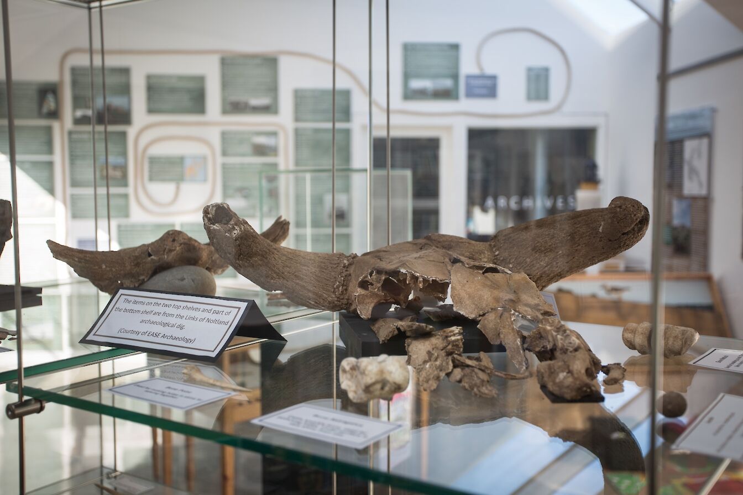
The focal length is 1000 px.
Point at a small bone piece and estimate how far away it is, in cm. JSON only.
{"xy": [564, 361], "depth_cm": 104.1}
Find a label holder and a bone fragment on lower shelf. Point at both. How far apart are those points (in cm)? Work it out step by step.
Label holder: pixel (241, 328), depth ≈ 123.9 cm
Bone fragment on lower shelf: pixel (669, 338), depth ≈ 121.5 cm
Gap in the image plane ≈ 52.1 cm
Depth gap = 123.9 − 121.5 = 2.4 cm
Distance = √(gap in the image plane² + depth gap²) = √(52.1² + 2.4²) = 52.2 cm
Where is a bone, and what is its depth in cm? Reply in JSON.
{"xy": [427, 257], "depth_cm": 124.3}
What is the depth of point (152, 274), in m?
1.458
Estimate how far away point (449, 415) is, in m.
1.021
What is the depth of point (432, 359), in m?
1.102
